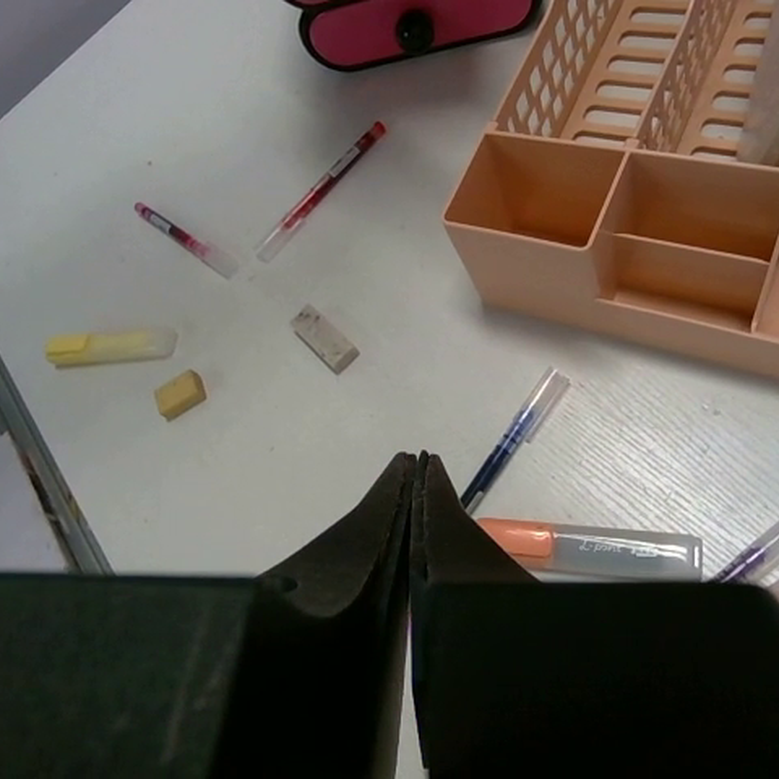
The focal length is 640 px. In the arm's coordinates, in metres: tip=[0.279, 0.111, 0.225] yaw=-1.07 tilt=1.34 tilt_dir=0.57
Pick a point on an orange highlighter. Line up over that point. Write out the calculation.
Orange highlighter: at (554, 550)
Spot straight below the gripper: (548, 597)
Offset right in the picture ≈ 0.007 m
Offset up in the picture ≈ 0.020 m
Picture right, in the arm's axes = (cos(yaw), sin(yaw)) = (cos(-1.07), sin(-1.07)) = (0.480, -0.877)
Picture up, in the arm's axes = (-sin(yaw), cos(yaw)) = (0.877, 0.480)
Move = offset right × picture right + offset up × picture up = 0.007 × (0.480, -0.877) + 0.020 × (0.877, 0.480) = (0.021, 0.003) m
New position = tip + move = (0.279, 0.111) + (0.021, 0.003) = (0.300, 0.114) m
Distance to move = √(0.021² + 0.003²) = 0.021 m
Lined up before moving (within 0.02 m)? 0.021 ≥ 0.02, so no
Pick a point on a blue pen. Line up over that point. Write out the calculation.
Blue pen: at (554, 382)
Spot straight below the gripper: (548, 597)
Offset right in the picture ≈ 0.012 m
Offset up in the picture ≈ 0.121 m
Picture right, in the arm's axes = (cos(yaw), sin(yaw)) = (cos(-1.07), sin(-1.07)) = (0.480, -0.877)
Picture up, in the arm's axes = (-sin(yaw), cos(yaw)) = (0.877, 0.480)
Move = offset right × picture right + offset up × picture up = 0.012 × (0.480, -0.877) + 0.121 × (0.877, 0.480) = (0.112, 0.048) m
New position = tip + move = (0.279, 0.111) + (0.112, 0.048) = (0.391, 0.159) m
Distance to move = √(0.112² + 0.048²) = 0.122 m
Lined up before moving (within 0.02 m)? 0.122 ≥ 0.02, so no
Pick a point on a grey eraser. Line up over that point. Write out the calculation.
Grey eraser: at (312, 328)
Spot straight below the gripper: (548, 597)
Offset right in the picture ≈ -0.149 m
Offset up in the picture ≈ 0.180 m
Picture right, in the arm's axes = (cos(yaw), sin(yaw)) = (cos(-1.07), sin(-1.07)) = (0.480, -0.877)
Picture up, in the arm's axes = (-sin(yaw), cos(yaw)) = (0.877, 0.480)
Move = offset right × picture right + offset up × picture up = -0.149 × (0.480, -0.877) + 0.180 × (0.877, 0.480) = (0.086, 0.217) m
New position = tip + move = (0.279, 0.111) + (0.086, 0.217) = (0.365, 0.328) m
Distance to move = √(0.086² + 0.217²) = 0.233 m
Lined up before moving (within 0.02 m)? 0.233 ≥ 0.02, so no
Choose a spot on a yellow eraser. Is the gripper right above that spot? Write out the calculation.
Yellow eraser: at (182, 393)
Spot straight below the gripper: (548, 597)
Offset right in the picture ≈ -0.248 m
Offset up in the picture ≈ 0.144 m
Picture right, in the arm's axes = (cos(yaw), sin(yaw)) = (cos(-1.07), sin(-1.07)) = (0.480, -0.877)
Picture up, in the arm's axes = (-sin(yaw), cos(yaw)) = (0.877, 0.480)
Move = offset right × picture right + offset up × picture up = -0.248 × (0.480, -0.877) + 0.144 × (0.877, 0.480) = (0.007, 0.287) m
New position = tip + move = (0.279, 0.111) + (0.007, 0.287) = (0.286, 0.398) m
Distance to move = √(0.007² + 0.287²) = 0.287 m
Lined up (within 0.02 m)? 0.287 ≥ 0.02, so no
